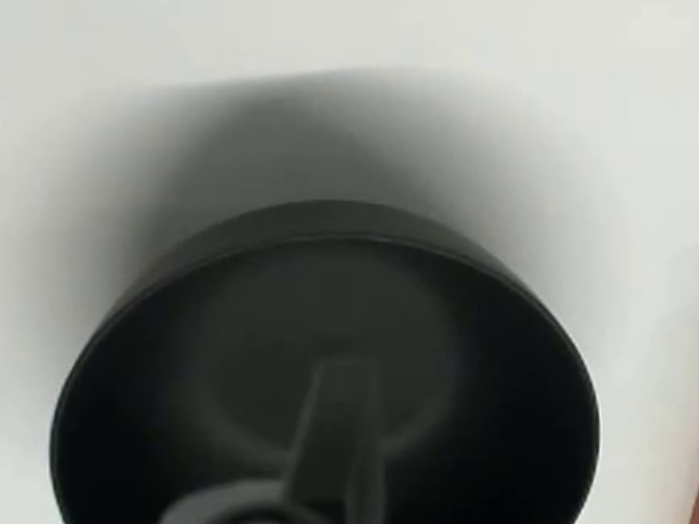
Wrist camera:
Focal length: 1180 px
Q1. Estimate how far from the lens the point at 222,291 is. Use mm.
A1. The point at 222,291 sits about 398 mm away.

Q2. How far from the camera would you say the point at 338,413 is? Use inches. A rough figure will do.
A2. 6 in from the camera.

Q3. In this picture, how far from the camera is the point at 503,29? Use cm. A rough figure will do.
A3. Roughly 37 cm.

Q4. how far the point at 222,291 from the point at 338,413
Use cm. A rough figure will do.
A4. Estimated: 25 cm.

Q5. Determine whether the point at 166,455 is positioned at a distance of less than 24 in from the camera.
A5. Yes

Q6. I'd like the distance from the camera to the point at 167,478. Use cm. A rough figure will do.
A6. It's about 41 cm away.

